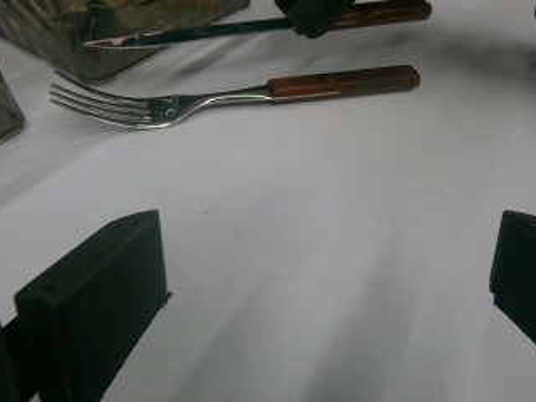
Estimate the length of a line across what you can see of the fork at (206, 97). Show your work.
Real size ~ 16.1 cm
Edges: (51, 100), (352, 96)
Size in pixels = sqrt((352 - 51)**2 + (100 - 96)**2) = 301 px
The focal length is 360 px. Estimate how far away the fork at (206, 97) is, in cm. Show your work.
Distance = focal length * real size / size in pixels = 360 * 16.1 / 301 = 19.3 cm
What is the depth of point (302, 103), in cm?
20.7
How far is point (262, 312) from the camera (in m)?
0.128
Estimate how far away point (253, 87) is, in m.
0.200
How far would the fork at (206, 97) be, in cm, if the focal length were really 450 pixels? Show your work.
Distance = focal length * real size / size in pixels = 450 * 16.1 / 301 = 24.1 cm
